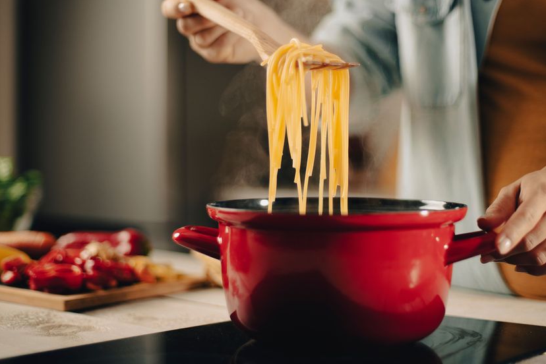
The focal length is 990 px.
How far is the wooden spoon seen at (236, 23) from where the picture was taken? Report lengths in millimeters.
1078 mm.
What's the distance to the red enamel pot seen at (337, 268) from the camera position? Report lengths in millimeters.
818 mm.
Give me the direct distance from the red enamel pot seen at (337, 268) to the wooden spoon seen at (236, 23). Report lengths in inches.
14.5 in.
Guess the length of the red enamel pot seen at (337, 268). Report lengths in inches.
10.4 in.
